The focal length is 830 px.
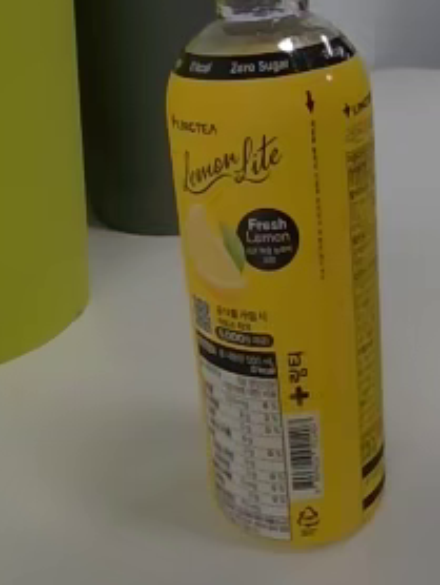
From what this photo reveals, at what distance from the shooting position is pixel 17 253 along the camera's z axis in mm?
408

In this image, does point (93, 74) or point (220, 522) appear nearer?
point (220, 522)

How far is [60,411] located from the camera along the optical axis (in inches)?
15.12

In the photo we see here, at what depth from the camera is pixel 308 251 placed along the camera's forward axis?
0.796ft

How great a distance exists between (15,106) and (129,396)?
0.145 metres

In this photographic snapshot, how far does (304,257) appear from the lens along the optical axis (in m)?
0.243

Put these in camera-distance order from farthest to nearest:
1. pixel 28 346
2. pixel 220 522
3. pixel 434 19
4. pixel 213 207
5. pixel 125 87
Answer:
pixel 434 19 > pixel 125 87 > pixel 28 346 > pixel 220 522 > pixel 213 207

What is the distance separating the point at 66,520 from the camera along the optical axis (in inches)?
12.56

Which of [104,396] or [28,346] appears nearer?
[104,396]

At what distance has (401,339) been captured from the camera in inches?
16.24

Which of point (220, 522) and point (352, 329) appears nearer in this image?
point (352, 329)

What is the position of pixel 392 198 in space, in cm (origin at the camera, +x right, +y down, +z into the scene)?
(12.0, -6.6, 57.7)

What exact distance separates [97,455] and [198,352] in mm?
100

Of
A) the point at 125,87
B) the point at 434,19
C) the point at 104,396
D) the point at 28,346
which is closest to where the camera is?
the point at 104,396

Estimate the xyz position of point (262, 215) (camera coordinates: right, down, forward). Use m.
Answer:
(0.012, -0.022, 0.237)

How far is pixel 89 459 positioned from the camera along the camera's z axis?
0.350m

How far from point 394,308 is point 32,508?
0.213 metres

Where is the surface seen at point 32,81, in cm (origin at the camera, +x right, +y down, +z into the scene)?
(-8.9, -10.0, 38.2)

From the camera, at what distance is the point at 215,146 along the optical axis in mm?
232

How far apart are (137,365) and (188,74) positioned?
8.18 inches

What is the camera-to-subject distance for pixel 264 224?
0.239 metres

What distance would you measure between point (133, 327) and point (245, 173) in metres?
0.230

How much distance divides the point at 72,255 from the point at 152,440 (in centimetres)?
13.3
